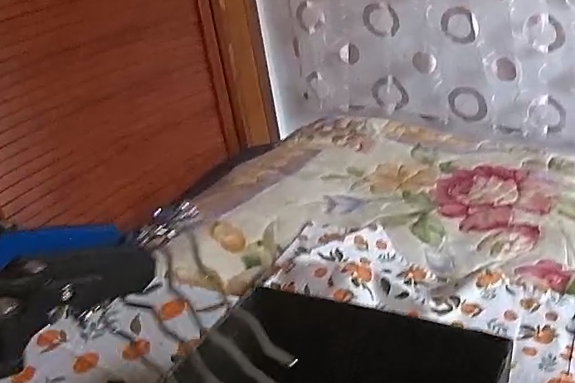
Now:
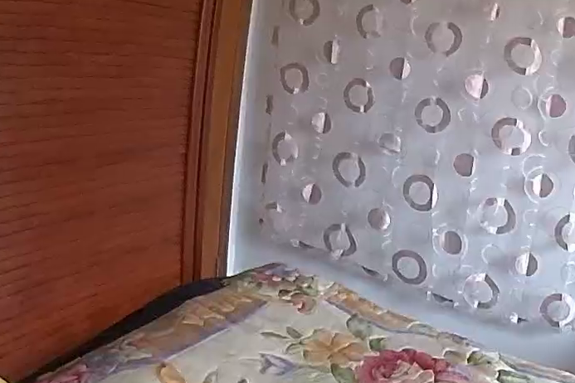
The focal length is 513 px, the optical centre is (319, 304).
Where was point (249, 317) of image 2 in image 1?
[304, 166]
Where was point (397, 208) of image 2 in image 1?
[440, 47]
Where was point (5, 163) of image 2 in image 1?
[3, 67]
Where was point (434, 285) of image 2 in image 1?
[497, 118]
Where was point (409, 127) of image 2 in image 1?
out of view
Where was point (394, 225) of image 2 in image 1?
[441, 64]
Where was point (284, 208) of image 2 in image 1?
[325, 75]
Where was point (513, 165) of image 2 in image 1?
out of view
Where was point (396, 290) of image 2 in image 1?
[459, 130]
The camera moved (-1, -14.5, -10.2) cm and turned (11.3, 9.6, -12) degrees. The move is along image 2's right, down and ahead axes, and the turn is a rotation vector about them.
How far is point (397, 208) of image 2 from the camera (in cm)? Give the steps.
Match in image 1: (440, 47)
Lens distortion: too large to triangulate
Estimated depth ~ 210.8 cm
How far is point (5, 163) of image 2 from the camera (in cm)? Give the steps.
Match in image 1: (3, 67)
Lens distortion: too large to triangulate
Estimated depth ~ 80.7 cm
